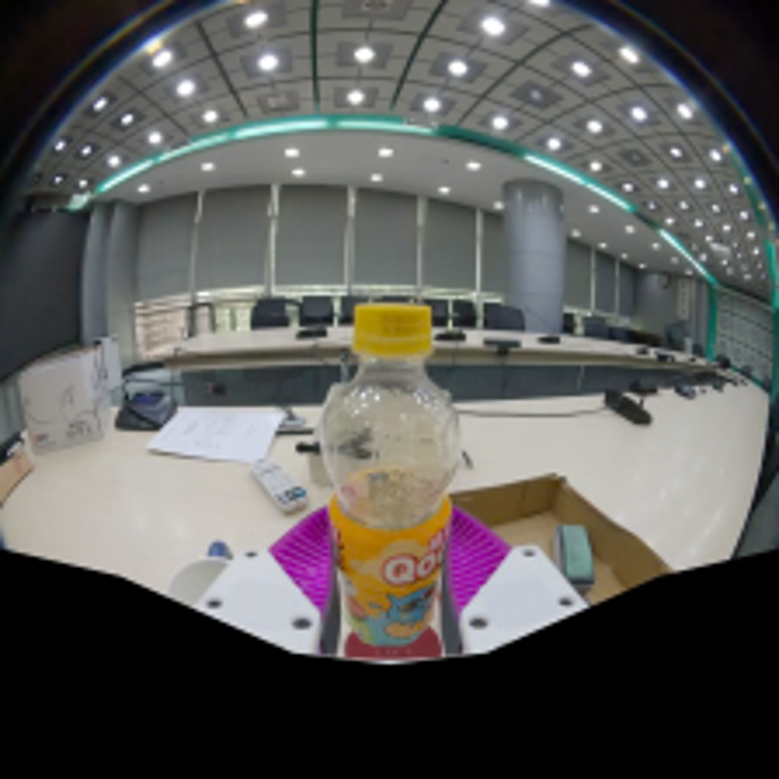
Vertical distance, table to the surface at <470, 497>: 6.0 centimeters
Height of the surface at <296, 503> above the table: 1.7 centimeters
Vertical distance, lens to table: 29.4 centimeters
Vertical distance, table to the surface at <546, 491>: 4.1 centimeters
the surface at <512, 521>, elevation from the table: 0.0 centimeters
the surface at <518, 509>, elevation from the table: 2.1 centimeters
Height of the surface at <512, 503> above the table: 3.5 centimeters
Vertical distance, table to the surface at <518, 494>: 4.8 centimeters
